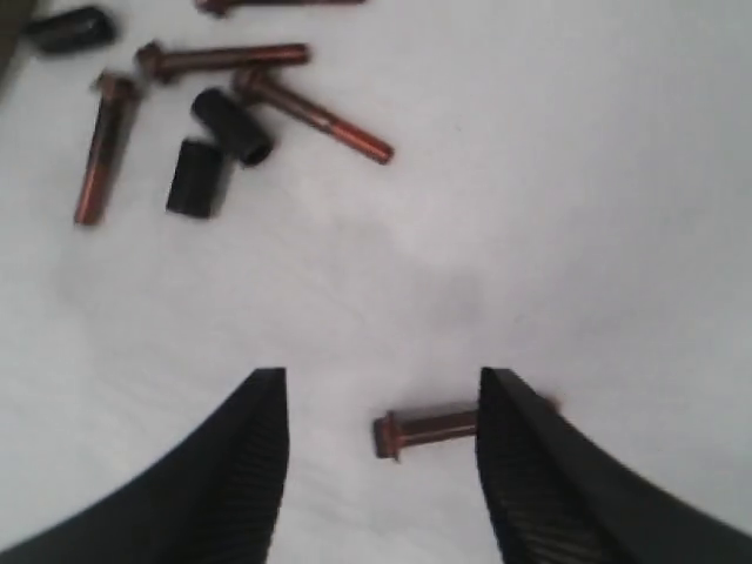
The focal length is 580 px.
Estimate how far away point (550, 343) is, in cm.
23.3
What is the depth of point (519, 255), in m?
0.236
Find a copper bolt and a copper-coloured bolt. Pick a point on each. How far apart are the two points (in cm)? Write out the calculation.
Copper bolt: pixel (119, 88), depth ≈ 27.2 cm
Copper-coloured bolt: pixel (252, 82), depth ≈ 25.4 cm
Offset in the image plane ≈ 6.5 cm
Depth offset = 27.2 - 25.4 = 1.8 cm
Distance = √(offset in the image plane² + depth offset²) = √(6.5² + 1.8²) = 6.7 cm
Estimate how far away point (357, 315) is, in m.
0.249
